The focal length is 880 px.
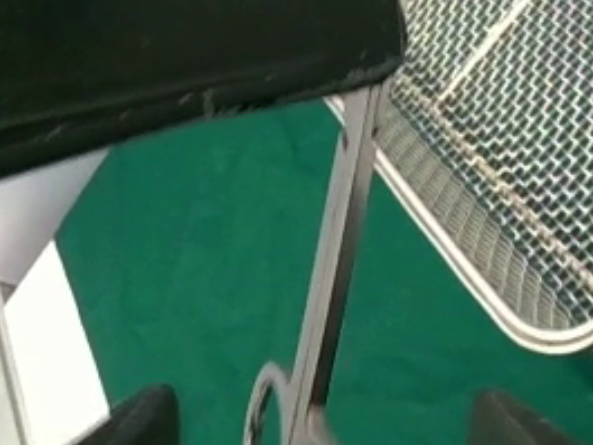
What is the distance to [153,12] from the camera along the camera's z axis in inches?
4.12

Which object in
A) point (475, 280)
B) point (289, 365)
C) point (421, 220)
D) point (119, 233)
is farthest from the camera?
point (119, 233)

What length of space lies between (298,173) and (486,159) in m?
0.12

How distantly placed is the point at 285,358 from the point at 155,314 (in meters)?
0.12

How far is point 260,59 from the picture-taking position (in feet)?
0.36

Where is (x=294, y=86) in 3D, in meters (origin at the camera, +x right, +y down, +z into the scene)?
(0.000, -0.017, 0.113)

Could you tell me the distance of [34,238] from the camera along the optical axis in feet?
2.24

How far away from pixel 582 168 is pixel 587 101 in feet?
0.10

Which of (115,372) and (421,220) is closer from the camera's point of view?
(421,220)

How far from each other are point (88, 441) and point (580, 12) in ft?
1.03

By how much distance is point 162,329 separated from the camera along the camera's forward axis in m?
0.51

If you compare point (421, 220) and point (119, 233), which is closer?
point (421, 220)

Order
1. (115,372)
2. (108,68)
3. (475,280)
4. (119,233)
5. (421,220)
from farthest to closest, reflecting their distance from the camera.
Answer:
(119,233)
(115,372)
(421,220)
(475,280)
(108,68)

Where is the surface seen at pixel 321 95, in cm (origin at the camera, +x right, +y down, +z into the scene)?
(0.3, -1.6, 11.6)

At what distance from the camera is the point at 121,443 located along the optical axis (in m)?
0.11

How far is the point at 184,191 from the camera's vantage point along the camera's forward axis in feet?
1.77

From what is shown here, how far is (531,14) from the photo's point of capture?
38.7cm

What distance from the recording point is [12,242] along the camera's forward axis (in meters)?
0.68

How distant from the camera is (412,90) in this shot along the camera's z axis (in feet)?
1.39

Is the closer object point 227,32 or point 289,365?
point 227,32

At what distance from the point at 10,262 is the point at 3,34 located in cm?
62.0

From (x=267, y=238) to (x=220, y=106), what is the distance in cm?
35.8

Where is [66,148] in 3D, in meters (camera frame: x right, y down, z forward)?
(-0.026, -0.008, 0.103)
